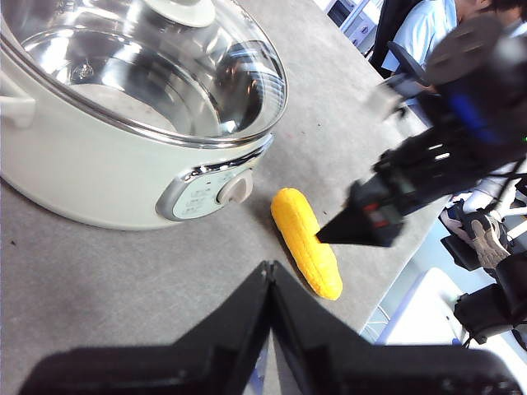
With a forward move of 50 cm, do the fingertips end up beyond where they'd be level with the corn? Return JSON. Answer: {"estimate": true}
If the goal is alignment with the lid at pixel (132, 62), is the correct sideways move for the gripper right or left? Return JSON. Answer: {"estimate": "left"}
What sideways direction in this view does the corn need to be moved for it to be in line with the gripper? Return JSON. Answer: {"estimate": "left"}
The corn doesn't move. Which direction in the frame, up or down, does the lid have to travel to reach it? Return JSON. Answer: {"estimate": "down"}
